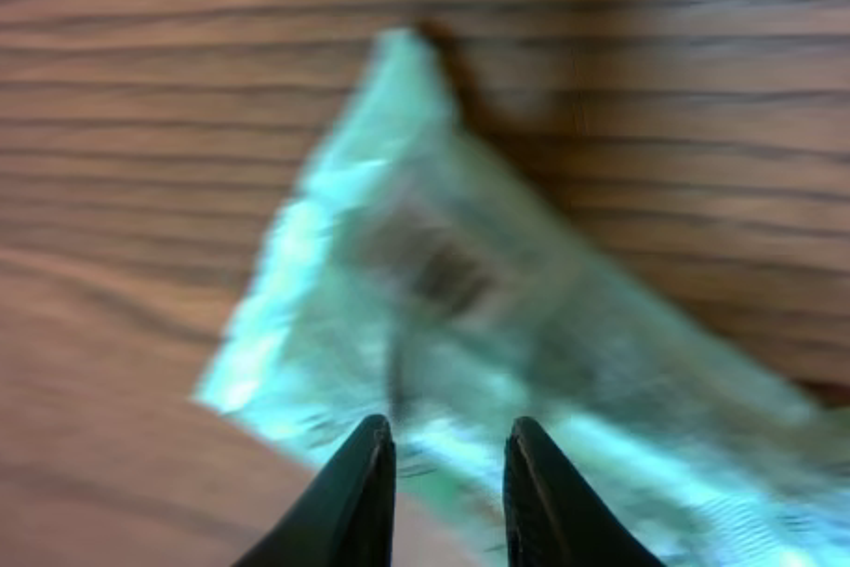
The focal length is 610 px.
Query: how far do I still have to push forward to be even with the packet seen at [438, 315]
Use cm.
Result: 2.8 cm
